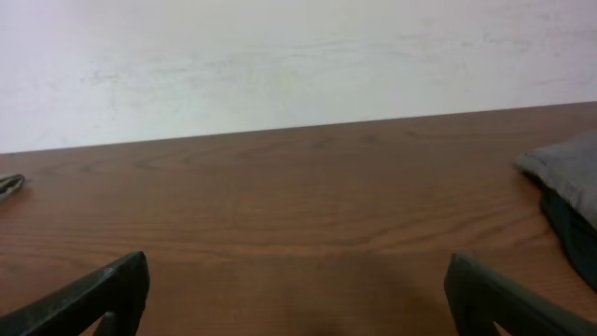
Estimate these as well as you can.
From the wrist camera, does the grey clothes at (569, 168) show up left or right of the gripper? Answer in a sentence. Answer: Measured against the claw, the grey clothes at (569, 168) lies right.
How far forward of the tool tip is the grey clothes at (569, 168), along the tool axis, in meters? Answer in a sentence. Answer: For the fingertips to be even with the grey clothes at (569, 168), the arm must advance 0.240m.
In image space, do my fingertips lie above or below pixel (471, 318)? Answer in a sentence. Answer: The fingertips appear above pixel (471, 318) in the 2D image.
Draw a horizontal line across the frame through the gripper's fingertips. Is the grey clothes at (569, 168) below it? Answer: No.
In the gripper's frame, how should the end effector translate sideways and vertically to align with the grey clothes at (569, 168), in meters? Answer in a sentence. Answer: The in-plane displacement from the gripper axis to the grey clothes at (569, 168) amounts to 0.309m right and 0.072m down.
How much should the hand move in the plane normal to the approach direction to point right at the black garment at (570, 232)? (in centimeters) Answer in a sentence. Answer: The sideways and vertical offset from the gripper's axis to the black garment at (570, 232) is 26.6cm right and 10.8cm down.
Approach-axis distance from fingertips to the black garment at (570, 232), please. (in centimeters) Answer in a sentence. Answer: Counting only the direction the gripper points, the black garment at (570, 232) is ahead of the jaw tips by 16.9cm.
